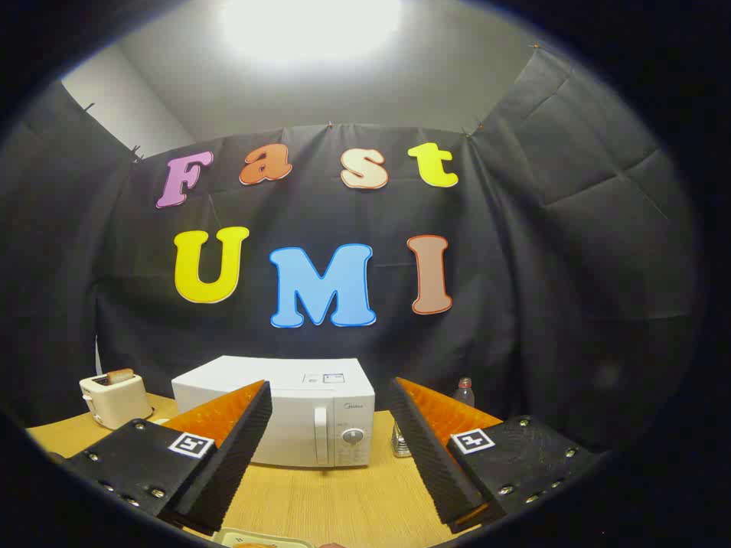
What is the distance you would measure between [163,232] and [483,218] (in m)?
1.243

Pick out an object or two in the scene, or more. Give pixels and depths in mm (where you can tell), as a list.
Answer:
- pale tray [267, 539]
- cream toaster [114, 398]
- clear bottle [463, 392]
- upright door handle [321, 436]: 346 mm
- white microwave [293, 408]: 346 mm
- round dial [353, 436]: 350 mm

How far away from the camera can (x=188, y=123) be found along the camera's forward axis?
1.625m

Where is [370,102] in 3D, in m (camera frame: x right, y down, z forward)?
(0.111, -1.744, 1.718)

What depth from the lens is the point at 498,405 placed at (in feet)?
2.237

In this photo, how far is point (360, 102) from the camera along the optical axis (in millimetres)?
1728

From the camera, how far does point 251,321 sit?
29.21 inches

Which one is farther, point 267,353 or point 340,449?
point 267,353

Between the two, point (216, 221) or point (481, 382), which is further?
point (216, 221)

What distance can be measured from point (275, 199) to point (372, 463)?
97.2cm

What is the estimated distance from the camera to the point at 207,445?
5.5cm

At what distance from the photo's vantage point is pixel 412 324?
77.1cm

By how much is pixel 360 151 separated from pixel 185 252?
0.820 meters

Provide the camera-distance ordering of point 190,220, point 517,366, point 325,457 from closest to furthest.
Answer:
point 325,457 < point 517,366 < point 190,220

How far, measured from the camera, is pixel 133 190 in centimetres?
74.6

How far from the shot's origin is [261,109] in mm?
1719

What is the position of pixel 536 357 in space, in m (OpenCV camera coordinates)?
(0.561, 0.290, 0.625)

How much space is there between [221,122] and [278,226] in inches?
83.62
